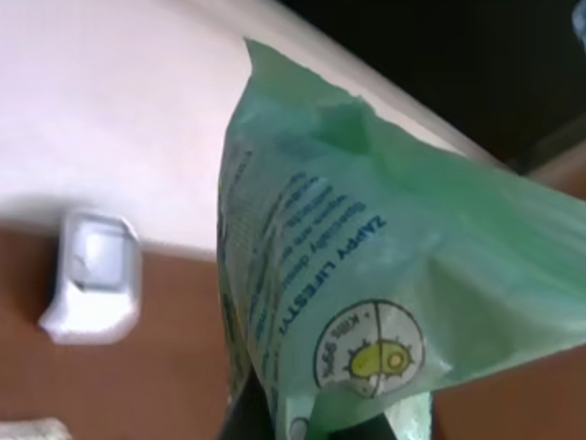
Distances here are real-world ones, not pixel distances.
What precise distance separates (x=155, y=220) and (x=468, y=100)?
0.570 metres

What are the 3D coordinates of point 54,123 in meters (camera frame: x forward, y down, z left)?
(0.522, -0.094, 0.232)

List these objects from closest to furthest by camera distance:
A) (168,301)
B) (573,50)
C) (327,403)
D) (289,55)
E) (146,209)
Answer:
(327,403)
(289,55)
(146,209)
(168,301)
(573,50)

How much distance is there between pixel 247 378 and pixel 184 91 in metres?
0.482

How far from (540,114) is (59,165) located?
0.853 metres

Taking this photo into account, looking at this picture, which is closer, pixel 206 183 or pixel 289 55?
pixel 289 55

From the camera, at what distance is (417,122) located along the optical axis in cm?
74.1

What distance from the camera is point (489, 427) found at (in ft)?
3.592

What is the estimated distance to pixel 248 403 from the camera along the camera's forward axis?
0.257 ft

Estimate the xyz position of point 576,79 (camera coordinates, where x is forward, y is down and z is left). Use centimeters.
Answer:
(93.6, -25.5, -51.6)

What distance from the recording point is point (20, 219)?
0.640 meters

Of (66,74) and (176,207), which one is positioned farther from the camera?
(176,207)

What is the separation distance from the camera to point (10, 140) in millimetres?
525

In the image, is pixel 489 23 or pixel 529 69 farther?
pixel 529 69

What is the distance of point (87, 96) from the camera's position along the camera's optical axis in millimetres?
502

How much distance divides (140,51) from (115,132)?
111 millimetres

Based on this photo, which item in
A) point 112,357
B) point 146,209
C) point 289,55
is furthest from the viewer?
point 146,209

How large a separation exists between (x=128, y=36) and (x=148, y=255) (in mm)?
393

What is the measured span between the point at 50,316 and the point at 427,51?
629 millimetres

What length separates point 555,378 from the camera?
1.033 metres

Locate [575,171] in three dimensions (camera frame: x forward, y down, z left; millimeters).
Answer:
(1055, -98, -573)

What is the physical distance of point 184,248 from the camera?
83.0 cm

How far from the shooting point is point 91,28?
0.440 metres
